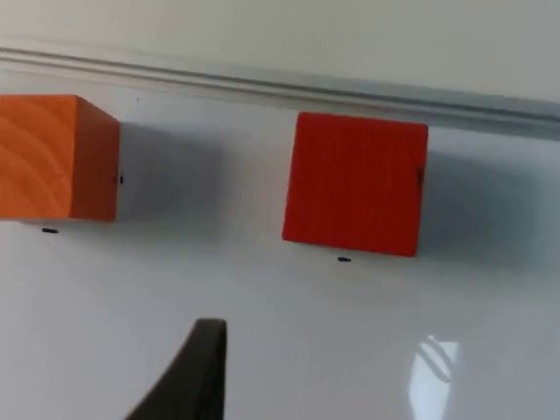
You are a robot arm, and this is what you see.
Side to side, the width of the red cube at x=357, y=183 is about 2 inches.
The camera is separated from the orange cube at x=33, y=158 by 9 inches.
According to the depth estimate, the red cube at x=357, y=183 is 8 inches from the camera.
